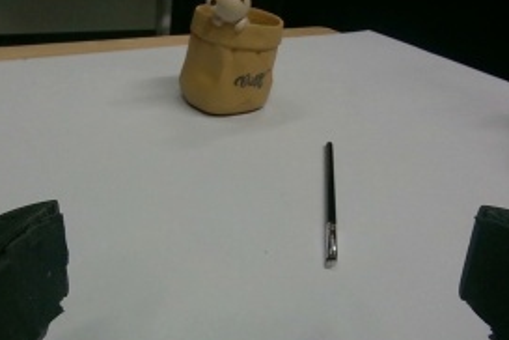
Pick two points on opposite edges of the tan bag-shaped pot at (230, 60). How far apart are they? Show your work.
Actual span ≈ 7.4 cm
Opposite edges: (186, 52), (270, 69)
Span in the image = √((270 - 186)² + (69 - 52)²) = 86 px
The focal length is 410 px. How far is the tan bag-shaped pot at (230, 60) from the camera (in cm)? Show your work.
Depth = focal length · actual span / span in the image = 410 · 7.4 / 86 = 35.3 cm
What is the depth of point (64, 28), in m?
1.628
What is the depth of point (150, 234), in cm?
22.2
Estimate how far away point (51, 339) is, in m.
0.164
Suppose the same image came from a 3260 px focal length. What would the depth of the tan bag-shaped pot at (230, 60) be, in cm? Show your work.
Depth = focal length · actual span / span in the image = 3260 · 7.4 / 86 = 280.5 cm
